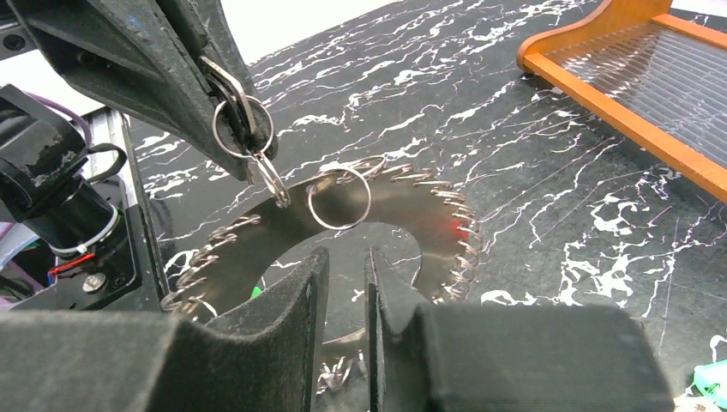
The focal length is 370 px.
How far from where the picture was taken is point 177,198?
1.329ft

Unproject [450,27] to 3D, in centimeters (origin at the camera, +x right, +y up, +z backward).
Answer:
(13.5, 28.6, -57.9)

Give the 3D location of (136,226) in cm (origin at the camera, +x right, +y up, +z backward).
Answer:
(-23.5, -1.7, -38.2)

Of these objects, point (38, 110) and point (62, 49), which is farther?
point (38, 110)

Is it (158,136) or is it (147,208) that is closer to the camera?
(147,208)

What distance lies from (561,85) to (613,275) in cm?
22.0

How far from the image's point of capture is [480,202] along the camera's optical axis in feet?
1.049

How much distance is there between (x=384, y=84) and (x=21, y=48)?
40.8 cm

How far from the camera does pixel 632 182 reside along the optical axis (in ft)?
1.001

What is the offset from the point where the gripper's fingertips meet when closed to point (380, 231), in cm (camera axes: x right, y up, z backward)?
(2.2, -0.1, -16.9)

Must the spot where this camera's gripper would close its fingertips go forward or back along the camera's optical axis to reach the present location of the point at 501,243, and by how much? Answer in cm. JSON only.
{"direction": "forward", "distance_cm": 13.8}

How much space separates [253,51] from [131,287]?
472mm

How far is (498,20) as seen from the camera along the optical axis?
566 mm

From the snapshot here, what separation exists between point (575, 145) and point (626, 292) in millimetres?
157

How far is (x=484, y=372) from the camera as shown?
0.030m

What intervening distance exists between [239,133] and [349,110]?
1.193 feet

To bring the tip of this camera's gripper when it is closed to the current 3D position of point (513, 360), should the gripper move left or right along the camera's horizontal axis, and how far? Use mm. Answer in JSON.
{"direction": "right", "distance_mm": 20}

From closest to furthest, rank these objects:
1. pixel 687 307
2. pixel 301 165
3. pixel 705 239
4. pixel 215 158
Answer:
pixel 215 158 → pixel 687 307 → pixel 705 239 → pixel 301 165

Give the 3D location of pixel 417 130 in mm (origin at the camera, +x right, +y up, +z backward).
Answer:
(59, 88, -409)

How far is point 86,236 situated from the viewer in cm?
35.3

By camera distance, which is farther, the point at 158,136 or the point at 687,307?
the point at 158,136

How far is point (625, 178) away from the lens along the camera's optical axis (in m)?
0.309

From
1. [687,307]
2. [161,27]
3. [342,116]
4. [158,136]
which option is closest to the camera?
[161,27]

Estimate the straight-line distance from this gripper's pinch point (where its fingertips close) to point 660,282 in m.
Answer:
0.226

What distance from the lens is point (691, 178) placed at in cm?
27.4

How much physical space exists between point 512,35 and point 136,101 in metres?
0.532

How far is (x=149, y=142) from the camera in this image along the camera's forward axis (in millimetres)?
503
